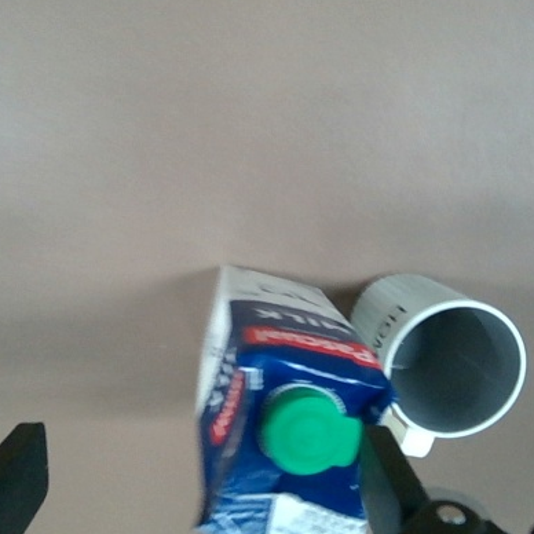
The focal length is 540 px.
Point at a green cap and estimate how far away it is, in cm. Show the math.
Position in the image: (307, 435)
Endpoints: (304, 474), (317, 390)
Span in the image = √((317 − 304)² + (474 − 390)²) = 85 px
Physical span ≈ 3.1 cm
Distance = focal length × physical span ÷ span in the image = 540 × 3.1 ÷ 85 = 19.7 cm
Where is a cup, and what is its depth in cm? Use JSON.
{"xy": [450, 353], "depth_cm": 37.7}
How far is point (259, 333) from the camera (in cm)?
21.8
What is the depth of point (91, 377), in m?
0.40
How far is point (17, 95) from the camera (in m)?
0.36
